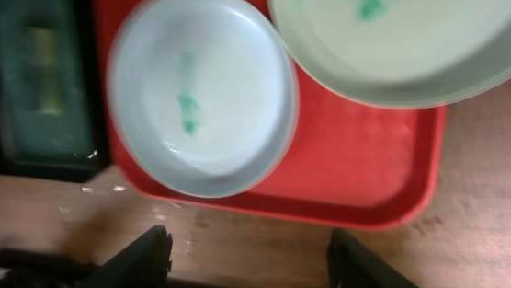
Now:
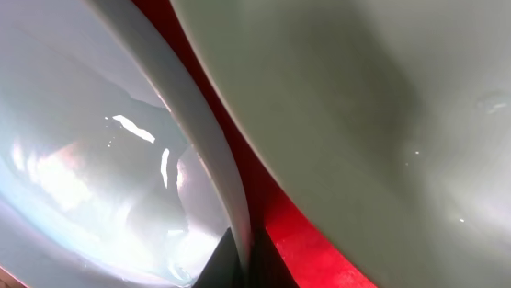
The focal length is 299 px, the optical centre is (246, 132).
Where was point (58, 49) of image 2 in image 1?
[217, 33]
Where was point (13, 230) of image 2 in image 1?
[147, 130]
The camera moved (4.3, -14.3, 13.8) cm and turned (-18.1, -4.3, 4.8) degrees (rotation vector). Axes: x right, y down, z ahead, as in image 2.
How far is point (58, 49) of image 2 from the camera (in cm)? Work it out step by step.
Match in image 1: (217, 33)
Lens distortion: small
Without the rotation = (217, 33) rotated by (18.1, 4.3, -4.8) degrees = (223, -85)
Disparity in x = 223 - 58 = 165 px
Pixels from centre = 223 - 246 = -23 px
Depth = (focal length * move right - pixels from centre * move ahead) / disparity = (299 * 4.3 - (-23) * 13.8) / 165 = (1285.7 - (-317.4)) / 165 = 1603.1 / 165 = 9.7 cm
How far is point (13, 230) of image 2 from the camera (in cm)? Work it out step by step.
Match in image 1: (147, 130)
Lens distortion: small
Without the rotation = (147, 130) rotated by (18.1, 4.3, -4.8) degrees = (163, 41)
Disparity in y = 41 - 230 = -189 px
Pixels from centre = 41 - 132 = -91 px
Depth = (focal length * move down - pixels from centre * move ahead) / disparity = (299 * (-14.3) - (-91) * 13.8) / (-189) = (-4275.7 - (-1255.8)) / (-189) = -3019.9 / (-189) = 16.0 cm
